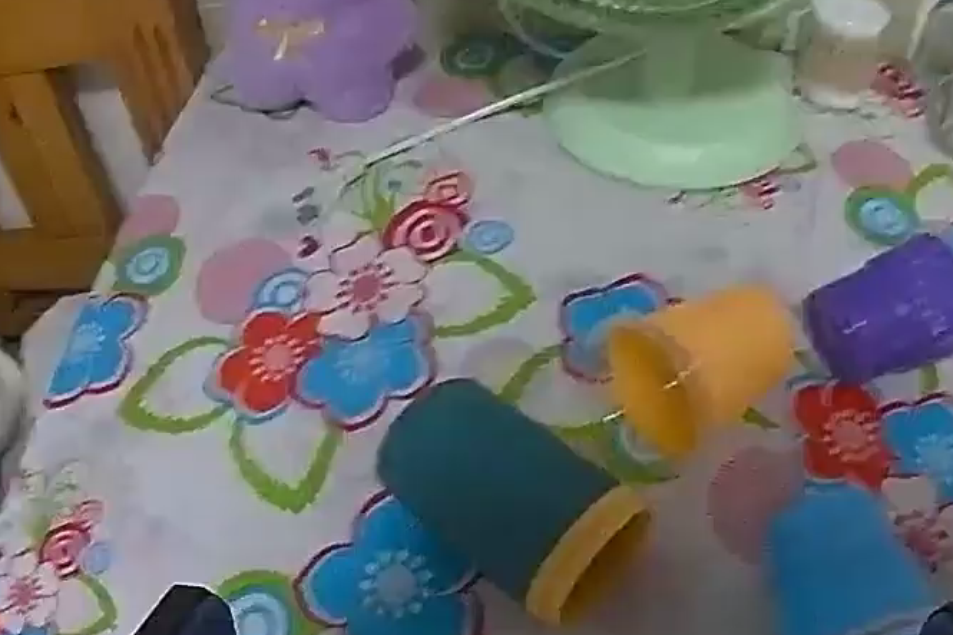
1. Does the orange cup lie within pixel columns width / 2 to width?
Yes
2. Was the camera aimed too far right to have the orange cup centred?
No
